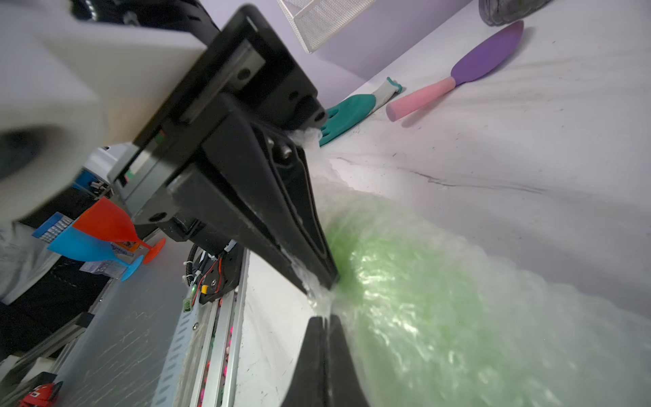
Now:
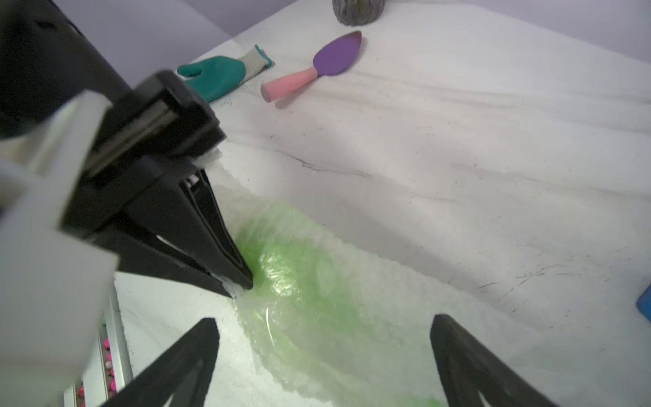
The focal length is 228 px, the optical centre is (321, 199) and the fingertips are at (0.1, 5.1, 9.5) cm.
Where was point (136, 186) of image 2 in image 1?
[212, 120]
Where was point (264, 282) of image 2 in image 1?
[353, 286]
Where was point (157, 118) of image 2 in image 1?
[241, 59]
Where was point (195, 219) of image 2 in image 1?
[264, 168]
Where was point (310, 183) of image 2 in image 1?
[438, 200]
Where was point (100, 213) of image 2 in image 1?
[182, 149]
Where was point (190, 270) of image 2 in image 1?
[259, 236]
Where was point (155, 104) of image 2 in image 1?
[241, 45]
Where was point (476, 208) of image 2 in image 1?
out of view
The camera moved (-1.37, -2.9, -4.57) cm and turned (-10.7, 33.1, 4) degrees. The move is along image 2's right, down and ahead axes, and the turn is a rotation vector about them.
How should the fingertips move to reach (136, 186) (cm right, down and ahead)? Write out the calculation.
Same point in image 1: (212, 120)
Lens distortion: small
With the camera's turn undone = (212, 120) rotated by (10.7, -33.1, -4) degrees = (-116, -2)
Shift in x = -116 − 136 = -252 px
Pixels from centre = -116 − 321 = -437 px
Depth = (focal length × move right − pixels from centre × move ahead) / shift = (228 × (-1.37) − (-437) × (-4.57)) / (-252) = (-312.36 − 1997.09) / (-252) = -2309.45 / (-252) = 9.2 cm
Right of the camera = (x − centre x) × depth / focal length = (136 − 321) × 9.2 / 228 = -7.5 cm
Down from the camera = (y − centre y) × depth / focal length = (186 − 199) × 9.2 / 228 = -0.5 cm
Offset = (right, down, depth) − fingertips = (-7.5, -0.5, 9.2) − (0.1, 5.1, 9.5) = (-7.6, -5.6, -0.3) cm
Between the fingers? no
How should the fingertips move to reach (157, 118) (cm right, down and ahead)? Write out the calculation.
Same point in image 1: (241, 59)
Lens distortion: small
With the camera's turn undone = (241, 59) rotated by (10.7, -33.1, -4) degrees = (-56, -119)
Shift in y = -119 − 118 = -237 px
Pixels from centre = -119 − 199 = -318 px
Depth = (focal length × move down − pixels from centre × move ahead) / shift = (228 × (-2.9) − (-318) × (-4.57)) / (-237) = (-661.2 − 1453.26) / (-237) = -2114.46 / (-237) = 8.9 cm
Right of the camera ≈ -6.4 cm
Down from the camera ≈ -3.0 cm
Offset = (right, down, depth) − fingertips = (-6.4, -3.0, 8.9) − (0.1, 5.1, 9.5) = (-6.5, -8.1, -0.6) cm
Between the fingers? no
